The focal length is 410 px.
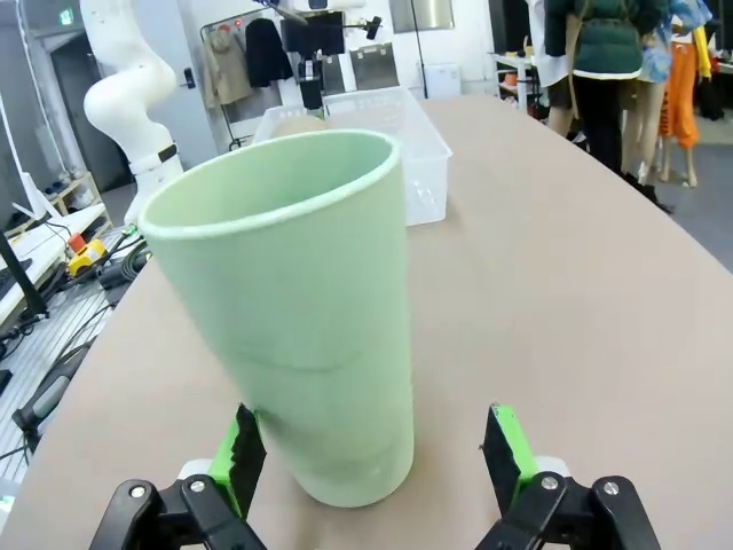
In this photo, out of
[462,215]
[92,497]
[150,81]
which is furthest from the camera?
[150,81]

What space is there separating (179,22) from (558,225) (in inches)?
154.13

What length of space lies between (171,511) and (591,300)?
292 mm

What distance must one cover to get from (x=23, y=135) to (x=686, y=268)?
147.96 inches

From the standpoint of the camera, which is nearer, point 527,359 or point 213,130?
point 527,359

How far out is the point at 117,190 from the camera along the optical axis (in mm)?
4289

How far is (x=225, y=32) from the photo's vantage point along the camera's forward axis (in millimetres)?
3169

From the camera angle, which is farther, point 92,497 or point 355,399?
point 92,497

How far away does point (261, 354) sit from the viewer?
0.110 m

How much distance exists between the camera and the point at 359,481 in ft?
0.546

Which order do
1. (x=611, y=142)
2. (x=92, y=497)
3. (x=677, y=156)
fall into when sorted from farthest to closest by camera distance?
(x=677, y=156), (x=611, y=142), (x=92, y=497)

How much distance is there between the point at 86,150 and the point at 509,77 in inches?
181.62

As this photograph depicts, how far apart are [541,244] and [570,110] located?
6.847ft

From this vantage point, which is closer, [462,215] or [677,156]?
[462,215]

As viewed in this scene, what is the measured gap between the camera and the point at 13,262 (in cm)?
49.3

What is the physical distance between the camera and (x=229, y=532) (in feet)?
0.268

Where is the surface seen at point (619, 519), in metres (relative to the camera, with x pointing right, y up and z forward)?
(0.060, -0.055, 0.076)

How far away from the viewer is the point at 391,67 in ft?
11.815

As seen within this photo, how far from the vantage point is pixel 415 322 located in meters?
0.296

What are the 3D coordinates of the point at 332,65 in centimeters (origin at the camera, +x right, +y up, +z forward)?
(-34.2, 215.9, 359.1)

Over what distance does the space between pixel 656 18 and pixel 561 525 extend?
2079mm

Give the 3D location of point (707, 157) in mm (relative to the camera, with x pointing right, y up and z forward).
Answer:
(2712, 1063, 2397)

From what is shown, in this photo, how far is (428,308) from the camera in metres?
0.306
